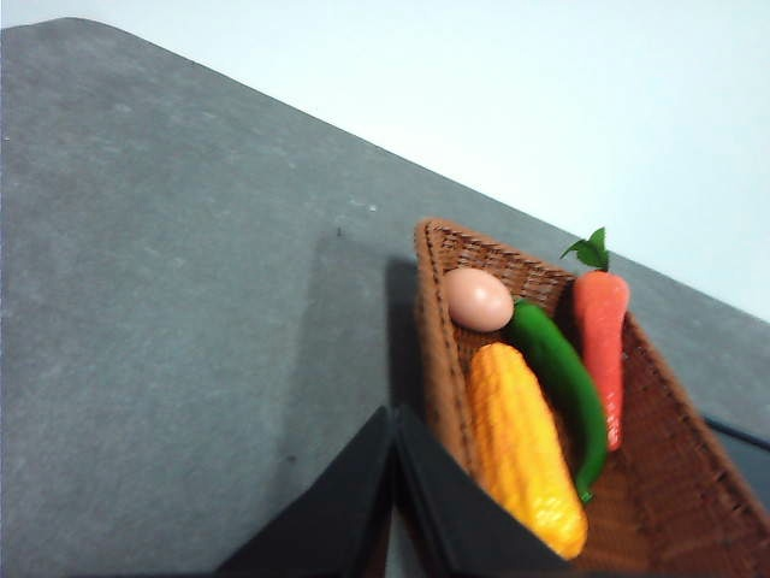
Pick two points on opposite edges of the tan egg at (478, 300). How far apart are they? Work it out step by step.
True size ≈ 4.6 cm
Edges: (478, 270), (478, 331)
Size in pixels = 331 − 270 = 61 px
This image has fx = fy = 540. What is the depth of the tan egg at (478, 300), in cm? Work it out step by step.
Distance = focal length × true size / size in pixels = 540 × 4.6 / 61 = 40.7 cm
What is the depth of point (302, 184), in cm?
52.8
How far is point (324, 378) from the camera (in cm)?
32.3
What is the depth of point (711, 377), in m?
0.595
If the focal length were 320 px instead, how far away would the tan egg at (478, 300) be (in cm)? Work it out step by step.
Distance = focal length × true size / size in pixels = 320 × 4.6 / 61 = 24.1 cm
